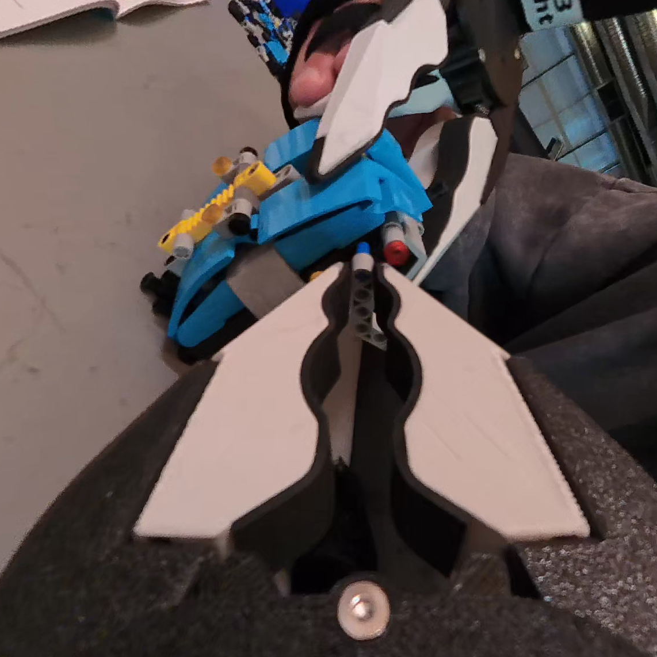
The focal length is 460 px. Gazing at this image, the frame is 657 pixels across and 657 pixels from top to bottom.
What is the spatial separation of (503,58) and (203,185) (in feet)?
0.591

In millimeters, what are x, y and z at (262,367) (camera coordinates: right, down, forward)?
(-13, 7, 94)

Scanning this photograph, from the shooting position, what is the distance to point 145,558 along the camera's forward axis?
6.4 cm

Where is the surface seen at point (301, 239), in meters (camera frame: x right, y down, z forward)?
(-0.008, -0.031, 0.160)

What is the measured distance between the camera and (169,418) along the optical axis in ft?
0.276

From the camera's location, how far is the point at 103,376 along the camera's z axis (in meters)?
0.175

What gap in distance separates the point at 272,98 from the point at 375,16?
0.321 metres

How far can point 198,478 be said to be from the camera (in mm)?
73

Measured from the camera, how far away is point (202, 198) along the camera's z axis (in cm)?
27.5

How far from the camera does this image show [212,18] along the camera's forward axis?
415 millimetres

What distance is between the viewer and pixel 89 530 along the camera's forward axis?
68 mm

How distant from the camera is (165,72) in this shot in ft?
1.010

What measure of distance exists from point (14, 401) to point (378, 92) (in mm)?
151

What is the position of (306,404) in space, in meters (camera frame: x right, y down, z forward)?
(-0.003, 0.013, 0.085)

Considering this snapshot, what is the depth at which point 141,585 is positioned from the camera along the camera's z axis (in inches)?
2.41
